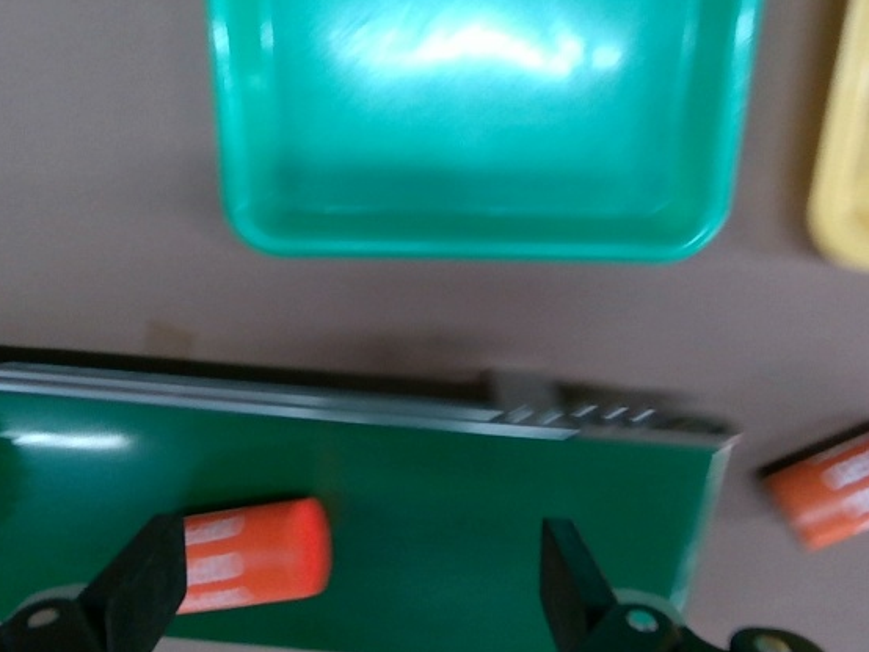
> Say the move that gets the fingers lined up with the yellow tray at (860, 188). (in metres) Digits only. Use signs: + is right and down.
[0.247, -0.106]
> Guess how far the yellow tray at (860, 188) is from the lens. (in metres) Digits only.
0.313
> What move do the gripper fingers need, in their own frame, to reach the green tray at (490, 94)? (in metres) Digits only. Count right and down and forward as positive.
[0.054, -0.153, 0.162]
